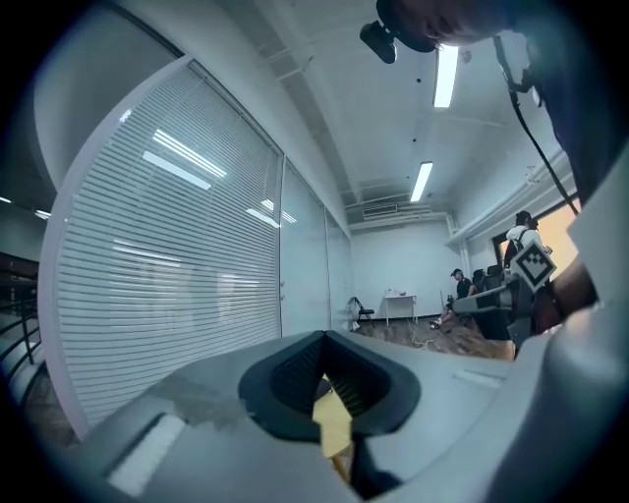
Need depth of the point at x=375, y=199 from the camera. I need it in m. Answer in a sentence. The point at x=375, y=199 sits 3.94 metres from the camera.
what is distance of the point at x=324, y=126 to the camera
I need it in m. Answer in a sentence. The distance from the camera to the point at x=324, y=126 is 2.10 metres.
depth of the point at x=402, y=266
I need it in m. Answer in a sentence. The distance between the camera and the point at x=402, y=266 comes out to 4.05 metres.
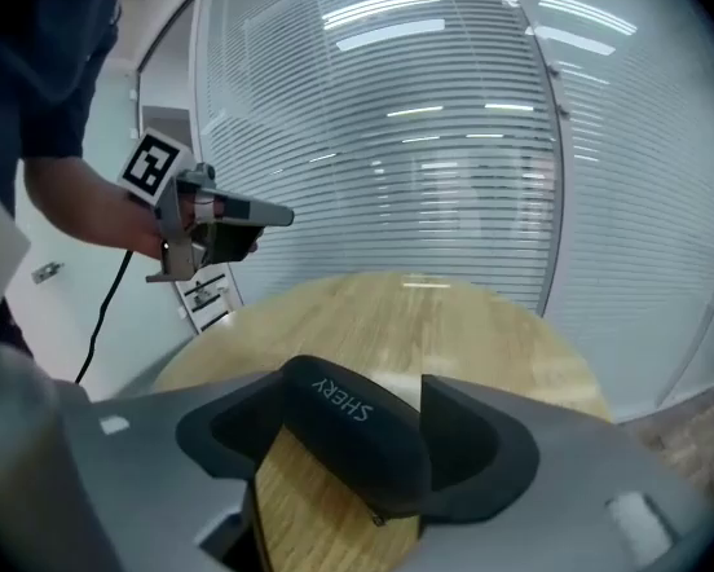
Need depth of the point at x=299, y=234 from the camera. I need it in m. Answer in a sentence. The point at x=299, y=234 sits 0.54 metres from the camera.
what is distance of the point at x=366, y=294 to the camera
I need it in m. Answer in a sentence. The distance from the camera to the point at x=366, y=294 is 0.38 metres.
depth of the point at x=479, y=126
I need it in m. Answer in a sentence. The distance between the camera and the point at x=479, y=126 comes out to 0.29 metres.
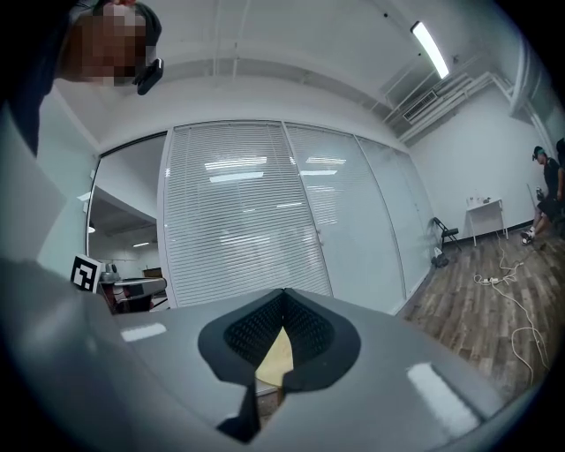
Need depth of the point at x=294, y=194 from the camera. I need it in m. Answer in a sentence. The point at x=294, y=194 sits 1.07 metres from the camera.
what is distance of the point at x=306, y=204 to the camera
I need it in m. Answer in a sentence. The distance from the camera to the point at x=306, y=204 is 1.08 metres.
depth of the point at x=216, y=285
I need it in m. Answer in a sentence. The distance between the camera and the point at x=216, y=285 comes out to 0.76 metres.
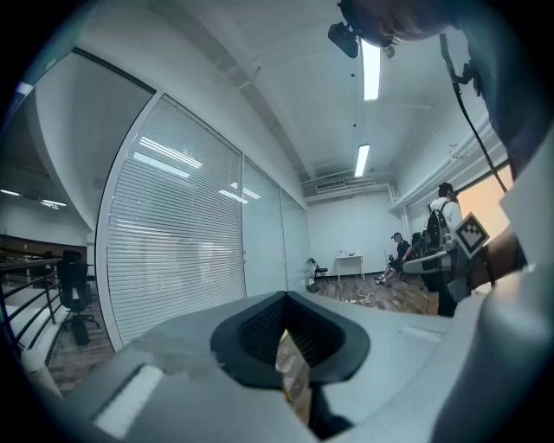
Need depth of the point at x=217, y=292 from the camera. I need it in m. Answer in a sentence. The point at x=217, y=292 sits 1.00 metres from the camera.
what is distance of the point at x=271, y=163 to the camera
I need it in m. Answer in a sentence. The distance from the camera to the point at x=271, y=163 is 2.44 metres.
depth of the point at x=239, y=152
I need it in m. Answer in a sentence. The distance between the camera and the point at x=239, y=152 comes out to 1.59 metres.
